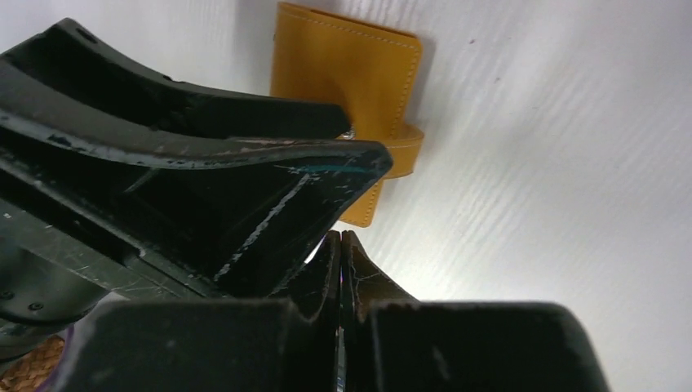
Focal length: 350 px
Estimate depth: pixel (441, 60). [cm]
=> about 16.6 cm
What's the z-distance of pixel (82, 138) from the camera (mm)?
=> about 80 mm
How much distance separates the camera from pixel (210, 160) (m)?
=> about 0.102 m
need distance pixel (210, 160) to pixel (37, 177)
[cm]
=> about 3.9 cm
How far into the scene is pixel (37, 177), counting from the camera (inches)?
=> about 3.1 in
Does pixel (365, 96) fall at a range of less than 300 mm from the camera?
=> yes
